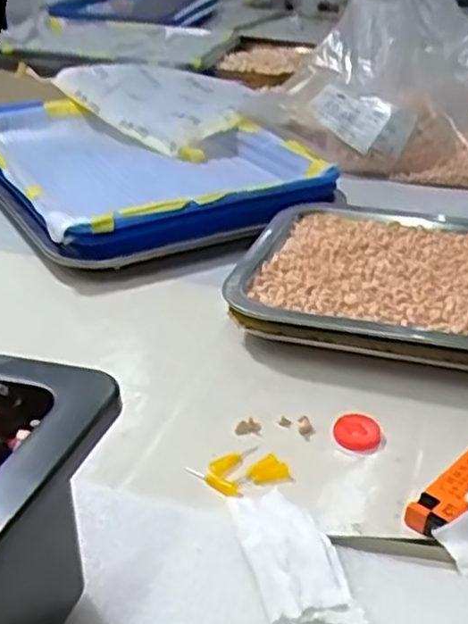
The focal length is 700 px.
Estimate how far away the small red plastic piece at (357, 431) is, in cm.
37.3
